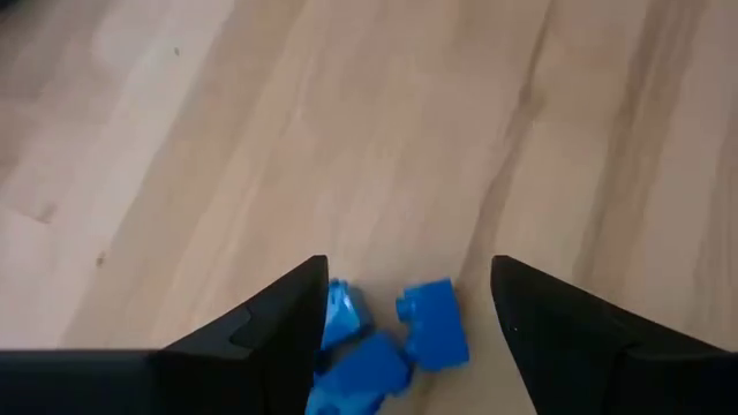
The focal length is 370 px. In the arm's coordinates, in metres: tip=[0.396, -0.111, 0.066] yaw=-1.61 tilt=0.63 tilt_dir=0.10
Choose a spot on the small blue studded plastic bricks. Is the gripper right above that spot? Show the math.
Small blue studded plastic bricks: pixel (432, 323)
Where the gripper would land: (409, 288)
Gap right in the image ≈ 0.010 m
Gap up in the image ≈ -0.014 m
Image right, in the arm's axes = (cos(yaw), sin(yaw)) = (cos(-1.61), sin(-1.61)) = (-0.039, -0.999)
Image up, in the arm's axes = (-sin(yaw), cos(yaw)) = (0.999, -0.039)
Move = gap right × image right + gap up × image up = 0.010 × (-0.039, -0.999) + (-0.014) × (0.999, -0.039) = (-0.014, -0.009) m
New position = tip + move = (0.396, -0.111) + (-0.014, -0.009) = (0.382, -0.120) m
Distance to move = √((-0.014)² + (-0.009)²) = 0.017 m
Lined up (within 0.02 m)? 0.017 < 0.02, so yes
